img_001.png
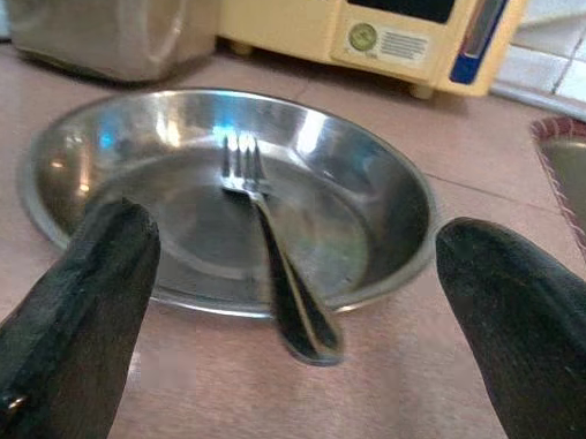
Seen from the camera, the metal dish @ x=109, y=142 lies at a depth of twenty-one centimetres.
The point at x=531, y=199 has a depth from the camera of twenty-eight centimetres.
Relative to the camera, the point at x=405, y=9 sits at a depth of thirty-two centimetres.
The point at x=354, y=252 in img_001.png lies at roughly twenty centimetres from the camera.
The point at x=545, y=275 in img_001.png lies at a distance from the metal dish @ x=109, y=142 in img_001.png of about nineteen centimetres.
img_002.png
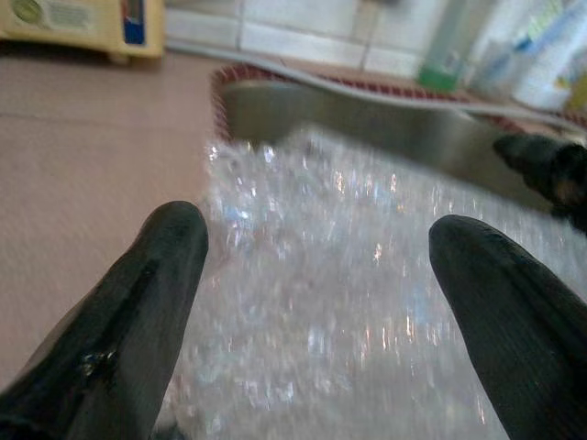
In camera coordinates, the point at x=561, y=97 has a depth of fifty-nine centimetres.
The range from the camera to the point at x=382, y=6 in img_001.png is thirty-two centimetres.
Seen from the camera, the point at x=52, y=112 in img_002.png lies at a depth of twenty-six centimetres.
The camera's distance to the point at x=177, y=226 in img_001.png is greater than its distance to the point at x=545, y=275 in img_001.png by twelve centimetres.
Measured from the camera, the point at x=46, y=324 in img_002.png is fourteen centimetres away.
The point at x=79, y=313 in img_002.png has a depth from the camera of six centimetres.
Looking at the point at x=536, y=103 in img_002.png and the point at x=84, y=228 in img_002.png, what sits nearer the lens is the point at x=84, y=228 in img_002.png.
